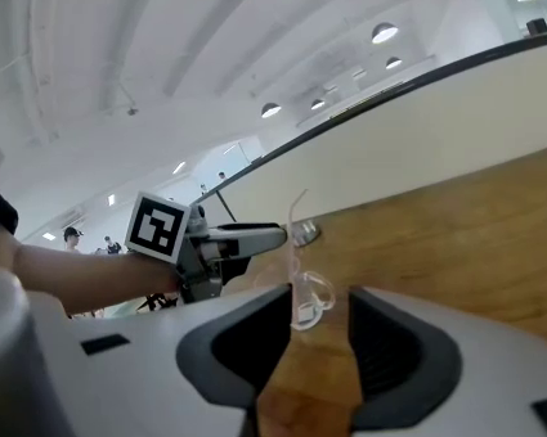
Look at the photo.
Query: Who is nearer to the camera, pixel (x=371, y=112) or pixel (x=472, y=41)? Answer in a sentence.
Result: Of the two, pixel (x=371, y=112) and pixel (x=472, y=41), the one nearest the camera is pixel (x=371, y=112).
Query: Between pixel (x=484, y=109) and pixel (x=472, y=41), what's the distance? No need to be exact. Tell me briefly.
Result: The distance of pixel (x=484, y=109) from pixel (x=472, y=41) is about 3.9 meters.
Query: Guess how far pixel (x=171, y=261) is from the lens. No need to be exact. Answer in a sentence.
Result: From the viewpoint of this photo, pixel (x=171, y=261) is 0.2 meters away.
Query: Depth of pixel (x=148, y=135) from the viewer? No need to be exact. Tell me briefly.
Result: The camera depth at pixel (x=148, y=135) is 3.7 meters.
